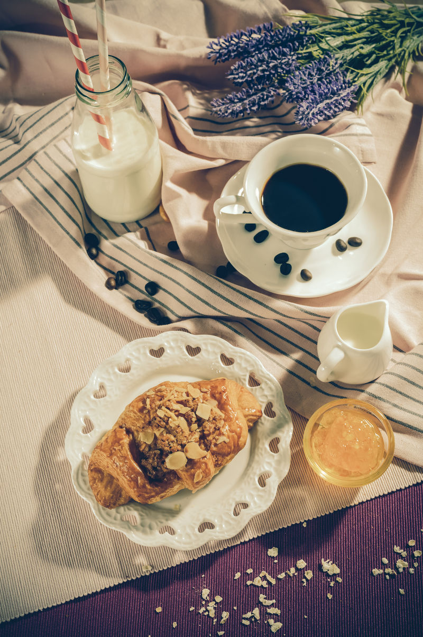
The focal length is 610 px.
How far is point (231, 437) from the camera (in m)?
0.459
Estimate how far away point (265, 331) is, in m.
0.539
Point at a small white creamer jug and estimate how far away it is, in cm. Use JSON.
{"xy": [355, 344], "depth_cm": 50.8}
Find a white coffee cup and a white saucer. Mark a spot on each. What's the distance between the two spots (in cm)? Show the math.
White coffee cup: pixel (290, 157), depth ≈ 51.2 cm
White saucer: pixel (314, 258), depth ≈ 52.3 cm
Difference across the image ≈ 8.6 cm
Depth difference = 52.3 − 51.2 = 1.1 cm
Total distance = √(difference across the image² + depth difference²) = √(8.6² + 1.1²) = 8.7 cm
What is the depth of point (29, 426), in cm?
52.5
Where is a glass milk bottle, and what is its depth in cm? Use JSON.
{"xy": [127, 144], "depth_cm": 49.5}
